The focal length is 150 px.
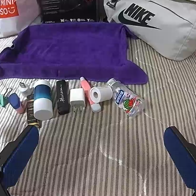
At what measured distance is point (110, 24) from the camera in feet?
1.321

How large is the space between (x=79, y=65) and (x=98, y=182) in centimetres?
21.9

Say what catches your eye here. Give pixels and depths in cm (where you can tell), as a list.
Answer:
- tape roll (99,94): 25.4 cm
- clear bottle (127,100)
- white plug (77,100): 26.0 cm
- pink tube (88,91): 28.5 cm
- purple towel (65,48): 38.7 cm
- black box (63,97): 28.0 cm

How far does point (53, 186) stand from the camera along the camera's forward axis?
0.192m

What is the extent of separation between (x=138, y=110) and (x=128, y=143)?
61 mm

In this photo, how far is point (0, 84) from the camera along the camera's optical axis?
1.066 ft

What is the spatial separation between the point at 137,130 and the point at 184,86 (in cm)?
16.1

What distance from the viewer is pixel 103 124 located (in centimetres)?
25.5

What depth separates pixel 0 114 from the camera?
0.891 feet

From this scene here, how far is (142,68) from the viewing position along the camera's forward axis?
1.096 ft

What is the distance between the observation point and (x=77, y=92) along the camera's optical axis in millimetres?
270

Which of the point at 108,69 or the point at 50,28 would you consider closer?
the point at 108,69

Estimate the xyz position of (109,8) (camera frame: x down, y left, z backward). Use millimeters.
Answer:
(-287, -36, -408)

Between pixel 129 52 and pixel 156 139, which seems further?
pixel 129 52

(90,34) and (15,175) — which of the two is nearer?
(15,175)

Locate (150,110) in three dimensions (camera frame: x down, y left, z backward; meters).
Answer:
(0.026, -0.099, -0.267)

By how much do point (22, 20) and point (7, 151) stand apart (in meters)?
0.512

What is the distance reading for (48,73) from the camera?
0.311 metres
